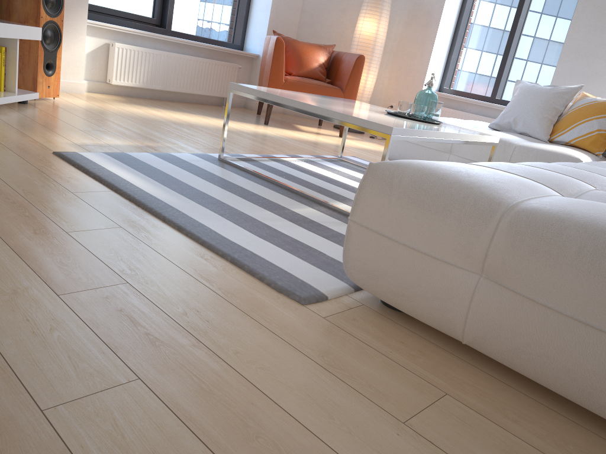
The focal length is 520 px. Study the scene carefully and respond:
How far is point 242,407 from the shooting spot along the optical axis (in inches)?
38.7

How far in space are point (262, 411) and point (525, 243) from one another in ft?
2.22

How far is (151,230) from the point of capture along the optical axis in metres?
1.75

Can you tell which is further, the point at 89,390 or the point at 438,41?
the point at 438,41

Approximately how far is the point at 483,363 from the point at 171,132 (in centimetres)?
281

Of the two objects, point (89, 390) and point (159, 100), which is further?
point (159, 100)

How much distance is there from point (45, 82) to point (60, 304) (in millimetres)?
3043

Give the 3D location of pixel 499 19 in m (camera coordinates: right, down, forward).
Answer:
(2.07, -2.20, 5.54)

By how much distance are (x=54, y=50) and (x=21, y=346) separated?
10.8 ft

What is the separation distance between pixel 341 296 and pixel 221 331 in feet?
1.47

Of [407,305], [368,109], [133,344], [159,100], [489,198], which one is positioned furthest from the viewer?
[159,100]

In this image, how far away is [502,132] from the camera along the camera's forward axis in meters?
3.85

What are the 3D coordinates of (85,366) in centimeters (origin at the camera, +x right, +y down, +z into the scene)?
(-42, 27, 100)

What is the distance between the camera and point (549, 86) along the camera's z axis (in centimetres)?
393

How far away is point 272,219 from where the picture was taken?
82.8 inches

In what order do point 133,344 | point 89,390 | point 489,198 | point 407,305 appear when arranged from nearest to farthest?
point 89,390
point 133,344
point 489,198
point 407,305

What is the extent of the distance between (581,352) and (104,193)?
5.54 ft

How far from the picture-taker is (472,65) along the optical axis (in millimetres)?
5782

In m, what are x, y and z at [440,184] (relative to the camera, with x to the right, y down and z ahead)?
(0.35, -0.11, 1.33)

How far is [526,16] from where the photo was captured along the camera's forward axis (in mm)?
5348

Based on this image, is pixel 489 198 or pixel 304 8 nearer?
pixel 489 198

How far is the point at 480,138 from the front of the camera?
9.14 ft

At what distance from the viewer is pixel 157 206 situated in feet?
6.44
